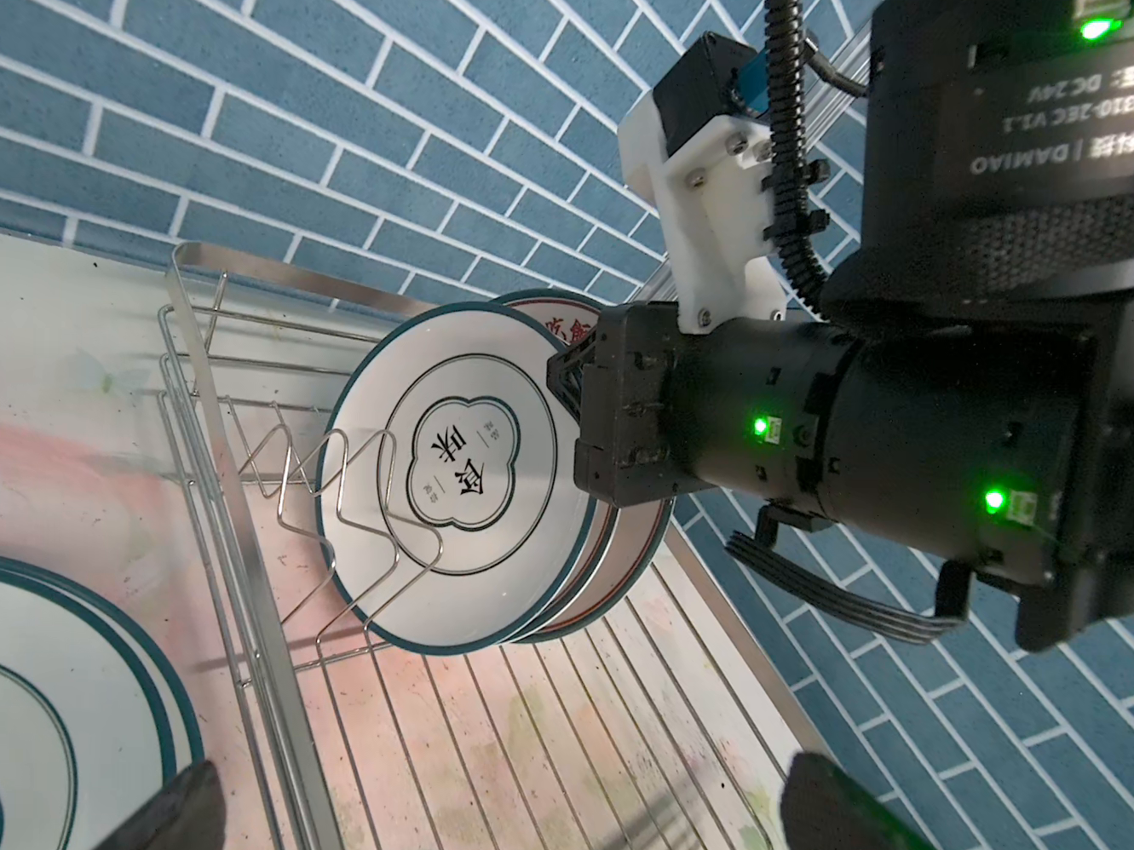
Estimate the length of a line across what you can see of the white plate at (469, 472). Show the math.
True size ≈ 18.2 cm
Edges: (416, 318), (481, 647)
Size in the image = √((481 - 416)² + (647 - 318)²) = 335 px
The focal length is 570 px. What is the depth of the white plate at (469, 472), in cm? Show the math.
Depth = focal length × true size / size in the image = 570 × 18.2 / 335 = 31.0 cm
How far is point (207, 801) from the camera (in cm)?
8.4
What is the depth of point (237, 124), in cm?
41.8
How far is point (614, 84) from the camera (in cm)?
53.8
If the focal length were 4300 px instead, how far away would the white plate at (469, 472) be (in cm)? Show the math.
Depth = focal length × true size / size in the image = 4300 × 18.2 / 335 = 233.6 cm
